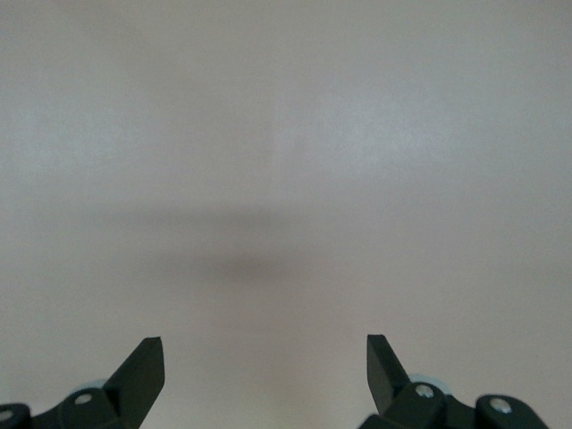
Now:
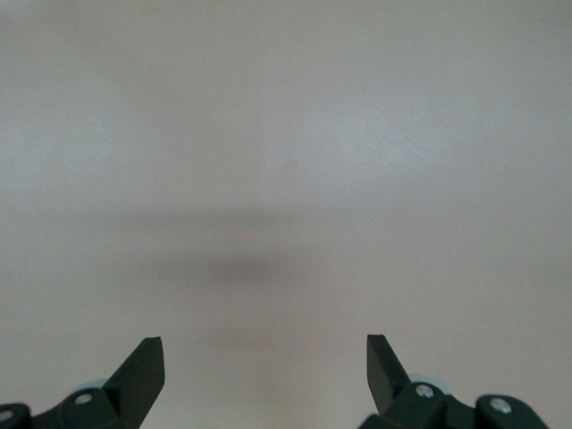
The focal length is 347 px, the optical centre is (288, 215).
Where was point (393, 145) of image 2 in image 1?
[404, 128]
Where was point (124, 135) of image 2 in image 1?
[135, 117]
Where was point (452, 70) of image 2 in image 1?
[465, 52]
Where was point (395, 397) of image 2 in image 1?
on the gripper
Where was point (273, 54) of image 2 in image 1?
[285, 36]
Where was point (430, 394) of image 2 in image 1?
on the gripper
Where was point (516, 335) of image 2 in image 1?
[523, 321]
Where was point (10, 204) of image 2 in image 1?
[23, 186]
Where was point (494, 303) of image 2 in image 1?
[503, 288]
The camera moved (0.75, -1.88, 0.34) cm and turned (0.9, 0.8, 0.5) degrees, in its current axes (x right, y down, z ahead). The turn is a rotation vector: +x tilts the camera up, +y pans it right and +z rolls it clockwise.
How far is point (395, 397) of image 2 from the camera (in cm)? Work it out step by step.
Match in image 1: it moves with the camera, so can't triangulate
Depth by eye: about 11.2 cm
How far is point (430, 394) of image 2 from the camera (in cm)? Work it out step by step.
Match in image 1: it moves with the camera, so can't triangulate
Depth by eye: about 10.1 cm
